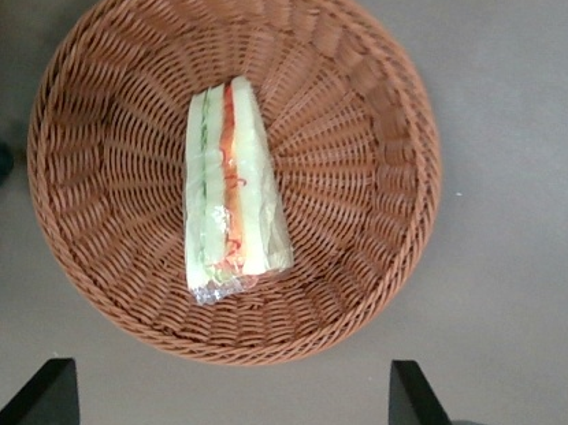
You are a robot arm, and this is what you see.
Depth check: is pixel (97, 129) in front of pixel (408, 384) from the camera's point of view?
A: Yes B: No
-> B
Is pixel (132, 135) at a shallower depth than pixel (125, 424)?
A: No B: Yes
-> B
What's the depth of pixel (502, 119) in this frame?
A: 0.398 m B: 0.713 m C: 1.275 m D: 2.279 m
-> A
How far is pixel (493, 336) from me, looking through this camera?
A: 0.451 m B: 0.646 m
-> A
If I'm looking through this camera, how far away is pixel (416, 304)?
A: 0.860 m B: 0.447 m
-> B
